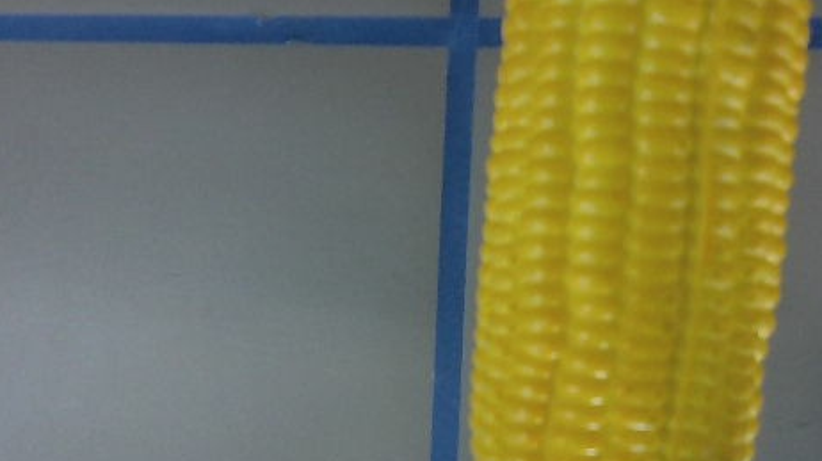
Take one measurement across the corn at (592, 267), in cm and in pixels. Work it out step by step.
Real span ≈ 5.0 cm
Opposite edges: (481, 255), (778, 288)
Span in the image = √((778 - 481)² + (288 - 255)²) = 299 px
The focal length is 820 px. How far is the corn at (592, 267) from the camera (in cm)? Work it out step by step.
Distance = focal length · real span / span in the image = 820 · 5.0 / 299 = 13.7 cm
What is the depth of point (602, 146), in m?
0.131
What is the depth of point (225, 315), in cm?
28.9
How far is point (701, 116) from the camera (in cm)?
12.9
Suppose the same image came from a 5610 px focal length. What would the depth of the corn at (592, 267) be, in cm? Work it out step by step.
Distance = focal length · real span / span in the image = 5610 · 5.0 / 299 = 93.8 cm
